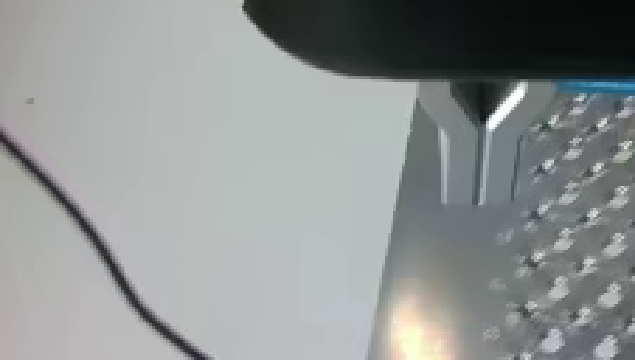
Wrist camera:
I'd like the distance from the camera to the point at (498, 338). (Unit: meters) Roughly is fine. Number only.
0.33
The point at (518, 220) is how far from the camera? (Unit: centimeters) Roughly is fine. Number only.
34
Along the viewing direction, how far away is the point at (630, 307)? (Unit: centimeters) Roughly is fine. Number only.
31
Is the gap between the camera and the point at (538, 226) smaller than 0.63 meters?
Yes.
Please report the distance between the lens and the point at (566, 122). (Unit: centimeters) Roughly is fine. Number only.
35
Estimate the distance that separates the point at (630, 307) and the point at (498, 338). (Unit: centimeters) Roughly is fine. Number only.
5
